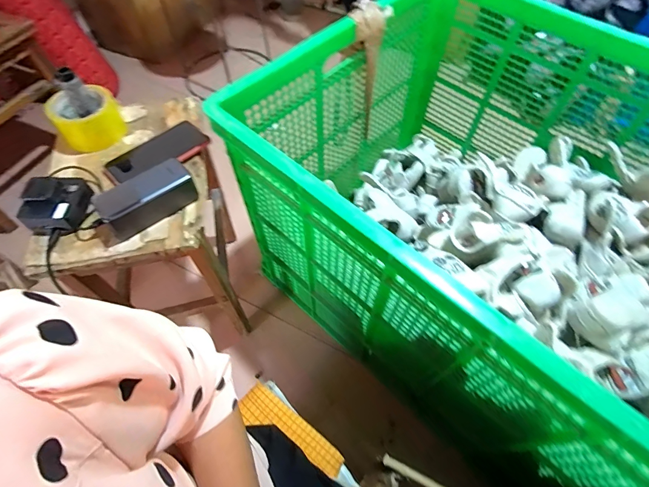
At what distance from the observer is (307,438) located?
55.8cm

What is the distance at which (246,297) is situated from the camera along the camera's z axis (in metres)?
0.966

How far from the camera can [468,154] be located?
1.025m

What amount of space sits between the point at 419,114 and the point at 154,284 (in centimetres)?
87.8

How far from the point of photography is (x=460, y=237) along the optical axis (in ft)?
2.224

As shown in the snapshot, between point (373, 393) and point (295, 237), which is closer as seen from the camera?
point (295, 237)

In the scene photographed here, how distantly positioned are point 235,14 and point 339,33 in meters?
1.118

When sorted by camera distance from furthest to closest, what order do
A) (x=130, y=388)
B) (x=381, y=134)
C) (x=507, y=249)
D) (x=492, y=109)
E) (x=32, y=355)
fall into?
1. (x=381, y=134)
2. (x=492, y=109)
3. (x=507, y=249)
4. (x=130, y=388)
5. (x=32, y=355)

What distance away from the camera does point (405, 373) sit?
763mm

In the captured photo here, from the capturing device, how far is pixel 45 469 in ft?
0.470

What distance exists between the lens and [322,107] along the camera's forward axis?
0.758 metres

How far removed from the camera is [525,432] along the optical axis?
502 millimetres

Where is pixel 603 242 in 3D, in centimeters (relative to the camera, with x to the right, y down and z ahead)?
(51.1, -0.2, 66.8)

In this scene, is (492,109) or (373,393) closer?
(373,393)

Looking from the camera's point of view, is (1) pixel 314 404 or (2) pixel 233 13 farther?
(2) pixel 233 13

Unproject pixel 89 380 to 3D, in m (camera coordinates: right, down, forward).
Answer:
(-0.106, 0.061, 0.164)

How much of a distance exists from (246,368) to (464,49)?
91.4 cm

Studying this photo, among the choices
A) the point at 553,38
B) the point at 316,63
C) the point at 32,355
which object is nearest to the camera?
the point at 32,355

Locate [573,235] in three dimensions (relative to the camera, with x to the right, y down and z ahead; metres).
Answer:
(0.475, -0.016, 0.694)

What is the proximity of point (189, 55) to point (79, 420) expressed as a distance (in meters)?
1.662

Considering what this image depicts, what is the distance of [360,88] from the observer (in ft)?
2.655

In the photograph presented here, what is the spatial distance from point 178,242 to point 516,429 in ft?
1.804

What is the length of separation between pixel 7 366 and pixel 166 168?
0.426m
